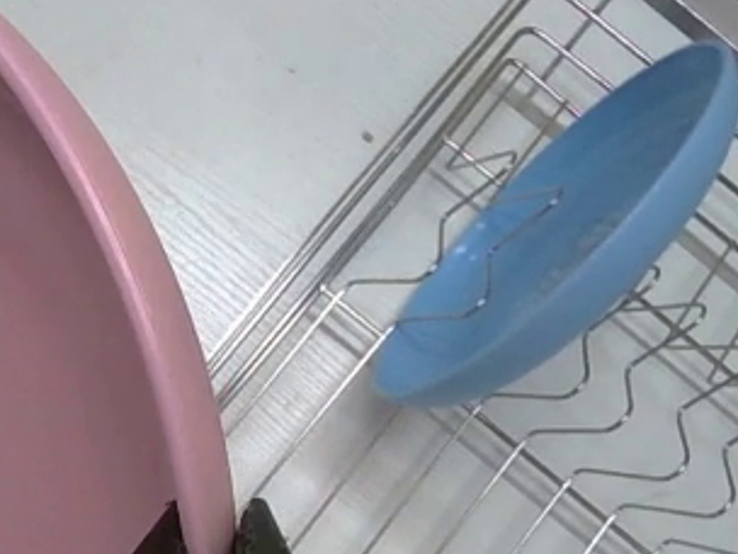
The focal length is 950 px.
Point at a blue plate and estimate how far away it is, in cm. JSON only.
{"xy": [578, 217], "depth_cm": 40.9}
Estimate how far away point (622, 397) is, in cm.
51.8
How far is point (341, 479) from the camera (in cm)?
49.8
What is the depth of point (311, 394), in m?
0.503
